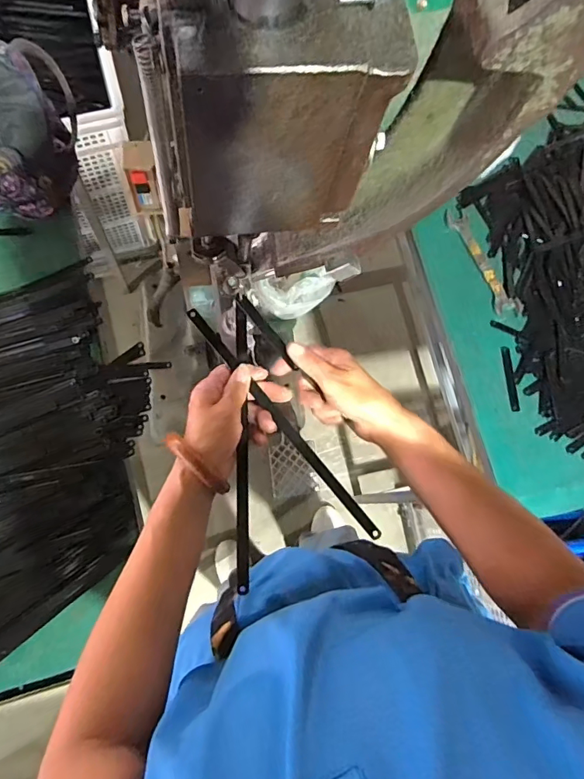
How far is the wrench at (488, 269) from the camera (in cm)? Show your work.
Edge pixels: (449, 208), (513, 316)
Real size parallel to the image plane ≈ 20.3 cm
Size in the image = √((513 − 449)² + (316 − 208)²) = 126 px
Focal length ≈ 470 px
Distance = focal length × real size ÷ size in the image = 470 × 20.3 ÷ 126 = 75.7 cm
